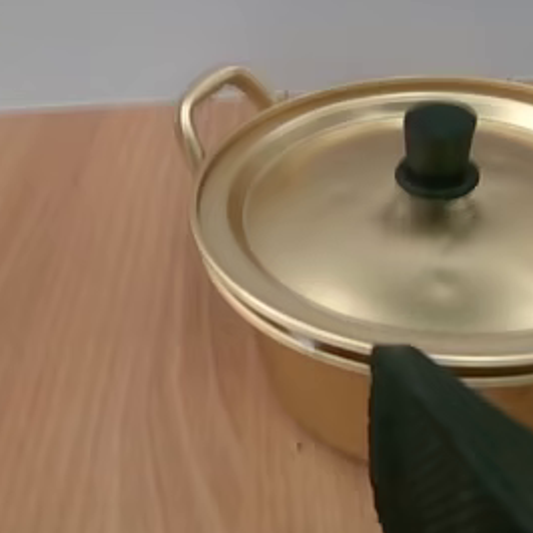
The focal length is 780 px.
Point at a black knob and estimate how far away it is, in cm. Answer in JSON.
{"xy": [439, 171], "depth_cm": 25.3}
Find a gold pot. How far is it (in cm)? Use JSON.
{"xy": [505, 227], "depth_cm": 24.3}
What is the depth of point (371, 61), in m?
0.48
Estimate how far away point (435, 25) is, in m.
0.47
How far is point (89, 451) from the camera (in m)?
0.28
